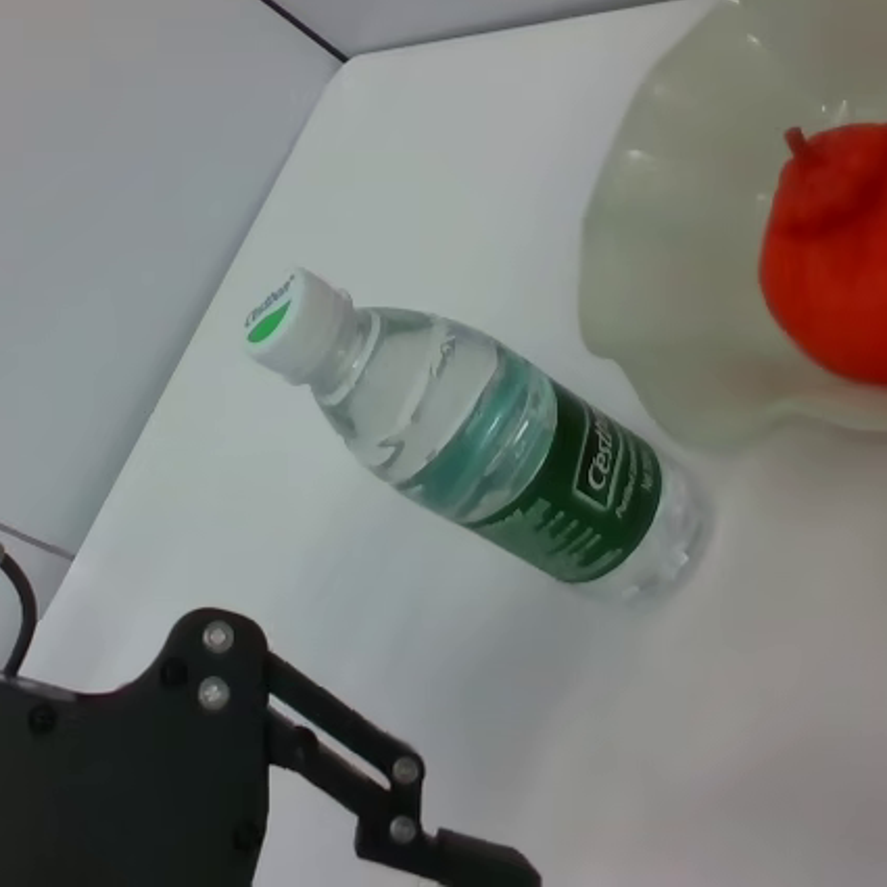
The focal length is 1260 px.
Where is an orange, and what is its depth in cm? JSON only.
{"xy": [869, 251], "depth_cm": 37.5}
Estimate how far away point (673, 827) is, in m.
0.401
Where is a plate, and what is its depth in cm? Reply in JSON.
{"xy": [683, 241], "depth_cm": 47.2}
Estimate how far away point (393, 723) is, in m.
0.527
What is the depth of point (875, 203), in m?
0.373
